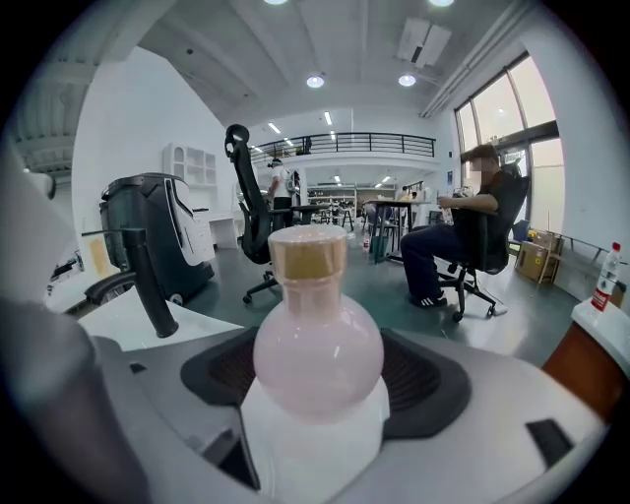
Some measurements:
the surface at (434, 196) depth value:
178.9 in
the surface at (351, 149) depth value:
192.1 in
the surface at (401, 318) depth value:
32.0 in
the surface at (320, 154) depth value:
192.4 in
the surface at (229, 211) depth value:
99.2 in
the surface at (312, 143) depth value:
203.2 in
